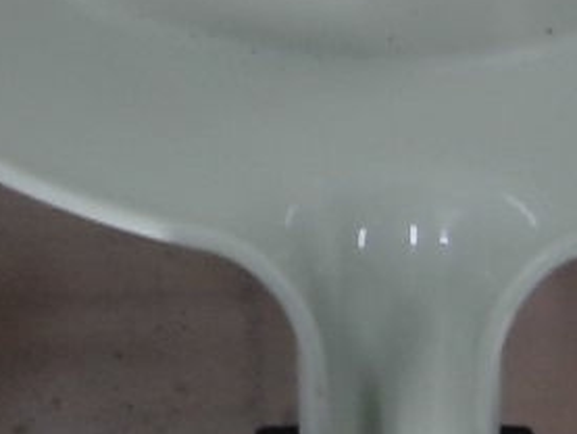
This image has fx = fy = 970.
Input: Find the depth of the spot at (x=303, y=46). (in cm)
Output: 19.1 centimetres
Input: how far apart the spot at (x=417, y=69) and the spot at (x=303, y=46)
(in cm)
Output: 2.3 centimetres
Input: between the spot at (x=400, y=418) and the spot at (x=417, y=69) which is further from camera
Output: The spot at (x=417, y=69)
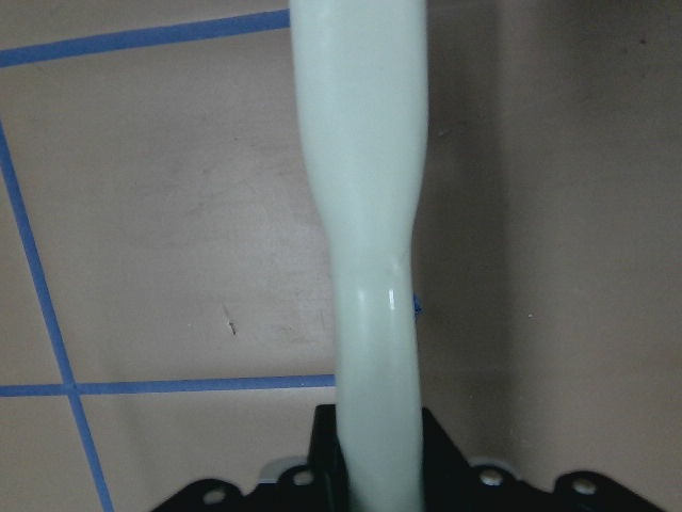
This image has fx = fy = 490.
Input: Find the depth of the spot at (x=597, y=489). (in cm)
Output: 10.5 centimetres
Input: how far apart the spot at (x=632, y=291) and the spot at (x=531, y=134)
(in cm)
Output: 12.1 centimetres
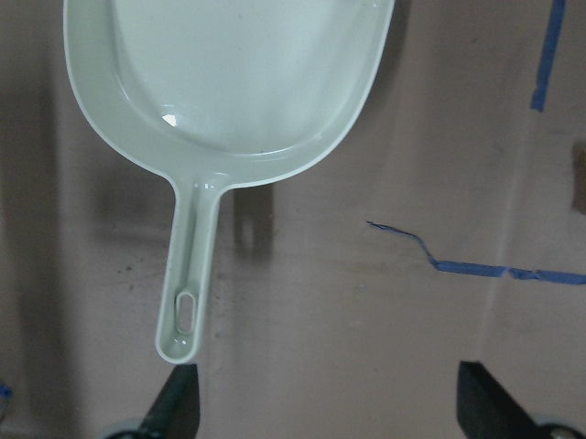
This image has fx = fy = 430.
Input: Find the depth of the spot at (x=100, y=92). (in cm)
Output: 32.0 centimetres
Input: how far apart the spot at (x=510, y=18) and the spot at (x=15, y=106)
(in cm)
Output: 40.4 centimetres
